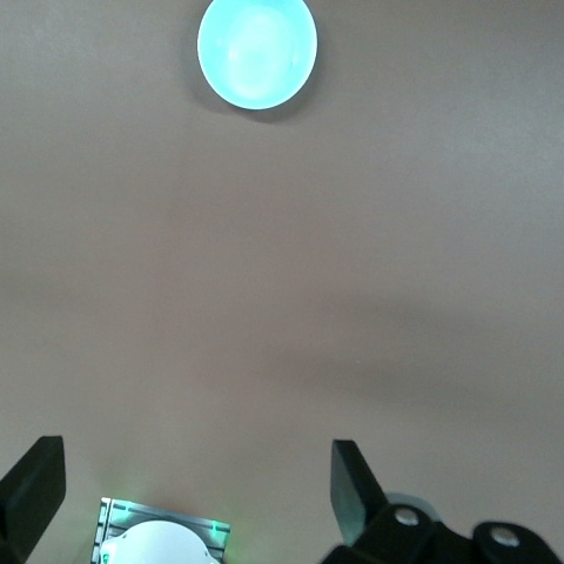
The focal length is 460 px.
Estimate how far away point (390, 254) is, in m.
0.552
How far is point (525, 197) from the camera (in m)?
0.527
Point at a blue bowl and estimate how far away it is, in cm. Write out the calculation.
Pixel: (256, 51)
Edges: (197, 55), (316, 55)
Size in pixels = 316 - 197 = 119 px
True size: about 12.3 cm
Distance from the camera = focal length * true size / size in pixels = 460 * 12.3 / 119 = 47.5 cm
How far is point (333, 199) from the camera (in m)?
0.536
